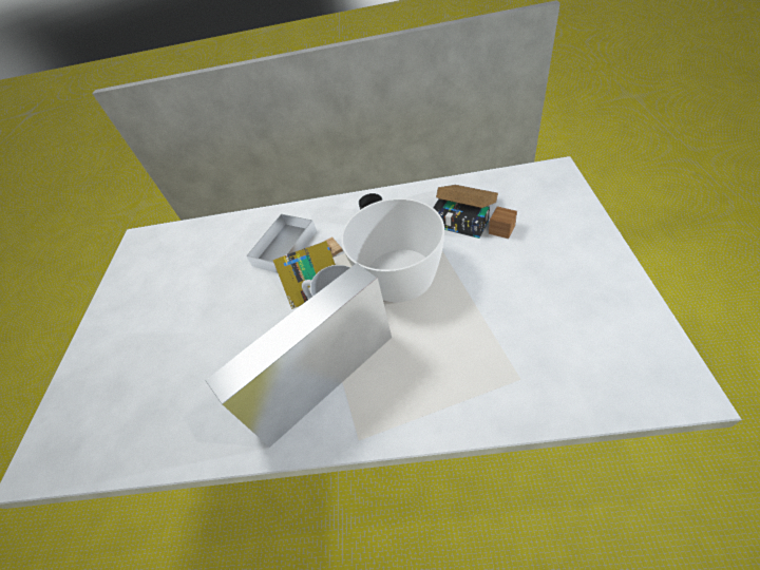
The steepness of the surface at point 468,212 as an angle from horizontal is 0 deg.
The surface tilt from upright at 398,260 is 90 deg.
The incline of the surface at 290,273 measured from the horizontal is 40 deg.
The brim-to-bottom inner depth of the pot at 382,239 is 11 cm.
